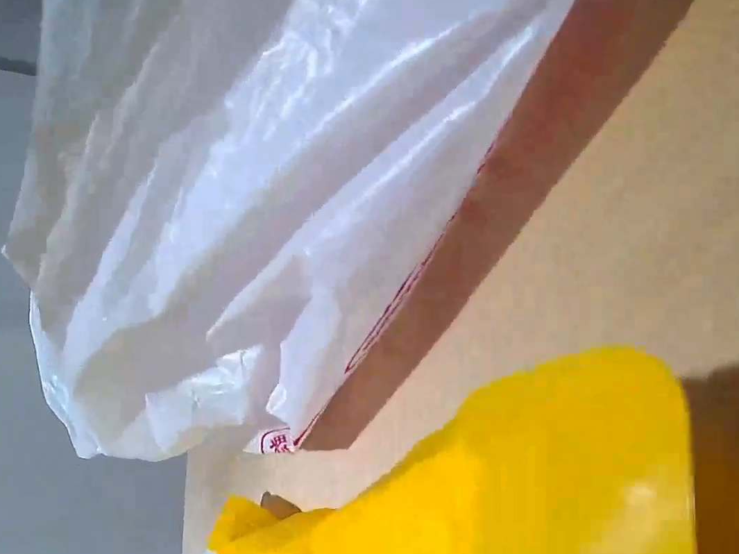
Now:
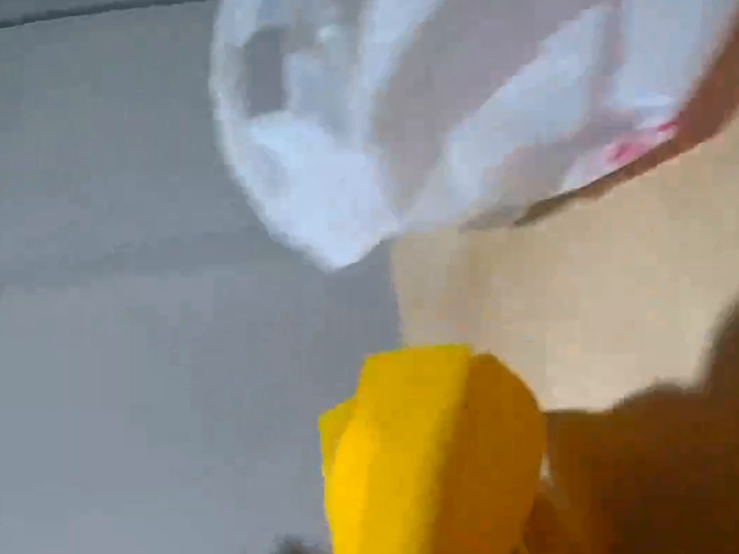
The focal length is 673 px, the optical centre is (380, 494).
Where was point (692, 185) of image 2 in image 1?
[328, 476]
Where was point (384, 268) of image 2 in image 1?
hidden
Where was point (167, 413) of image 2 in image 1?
out of view
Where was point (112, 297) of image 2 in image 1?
out of view
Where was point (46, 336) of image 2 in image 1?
out of view
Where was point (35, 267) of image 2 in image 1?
out of view
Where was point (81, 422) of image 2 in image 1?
out of view
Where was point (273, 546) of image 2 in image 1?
out of view
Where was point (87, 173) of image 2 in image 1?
out of view
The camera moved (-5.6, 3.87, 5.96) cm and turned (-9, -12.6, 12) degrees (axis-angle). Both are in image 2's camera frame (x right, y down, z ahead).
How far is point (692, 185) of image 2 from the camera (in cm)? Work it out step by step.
Match in image 1: (328, 476)
Lens distortion: too large to triangulate
Depth by eye ≈ 17.3 cm
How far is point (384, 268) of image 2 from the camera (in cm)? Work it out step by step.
Match in image 1: hidden, so can't triangulate
Depth by eye ≈ 154.9 cm
